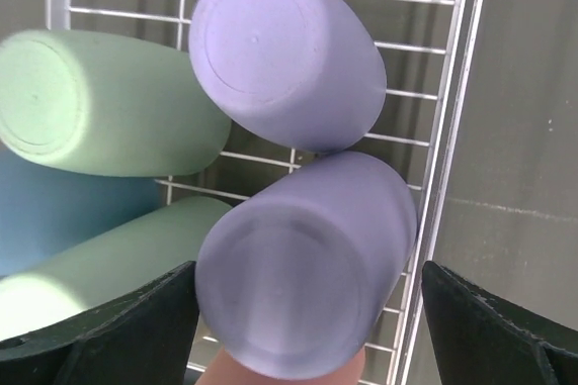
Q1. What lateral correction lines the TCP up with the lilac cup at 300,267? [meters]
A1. Left by 0.003 m

